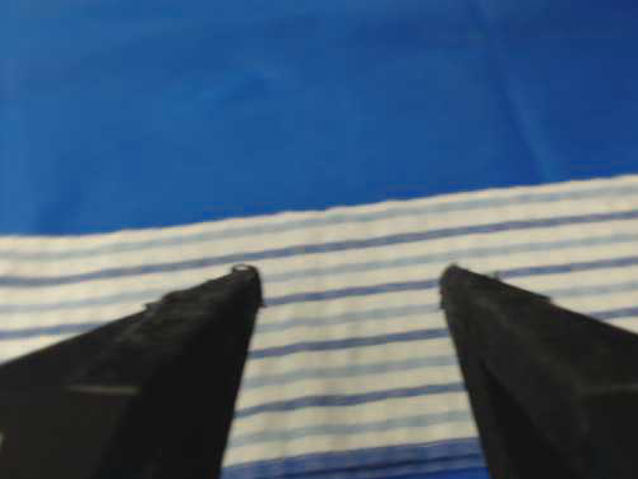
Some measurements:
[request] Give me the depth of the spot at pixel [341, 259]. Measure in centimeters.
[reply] about 38.0 cm
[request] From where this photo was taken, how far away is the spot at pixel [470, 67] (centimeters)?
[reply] about 43.9 cm
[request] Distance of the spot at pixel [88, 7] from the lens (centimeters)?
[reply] about 48.1 cm
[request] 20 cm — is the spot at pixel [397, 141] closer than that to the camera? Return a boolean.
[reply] false
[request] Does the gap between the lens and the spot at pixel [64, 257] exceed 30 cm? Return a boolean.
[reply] true
